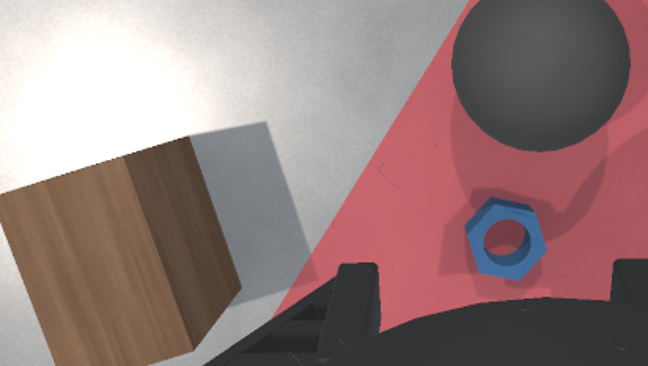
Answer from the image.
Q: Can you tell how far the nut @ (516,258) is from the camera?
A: Roughly 175mm.
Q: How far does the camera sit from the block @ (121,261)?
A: 152mm.
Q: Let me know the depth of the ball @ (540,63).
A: 130mm or so.
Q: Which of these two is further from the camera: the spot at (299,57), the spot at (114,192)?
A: The farther one is the spot at (299,57).
